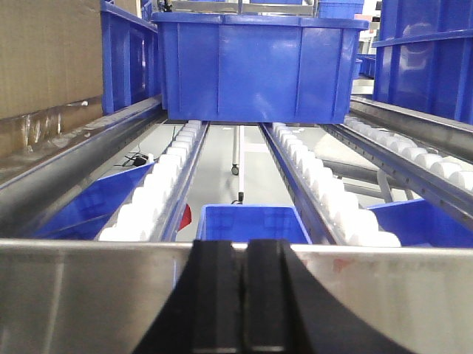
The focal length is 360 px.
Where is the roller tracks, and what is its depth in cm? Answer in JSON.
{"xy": [304, 171], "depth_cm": 40.0}
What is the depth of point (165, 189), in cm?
33.0
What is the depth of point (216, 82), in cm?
63.1
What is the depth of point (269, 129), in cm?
65.2
